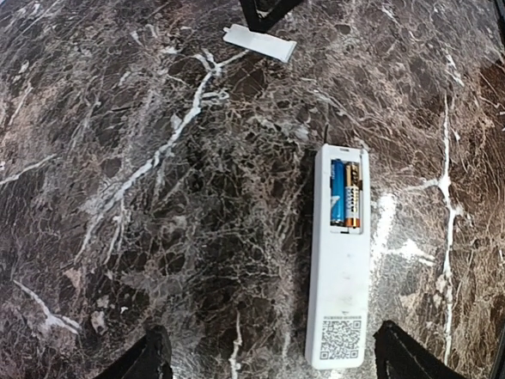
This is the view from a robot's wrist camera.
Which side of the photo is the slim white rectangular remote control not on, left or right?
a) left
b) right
a
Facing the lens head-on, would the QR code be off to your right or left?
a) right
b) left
b
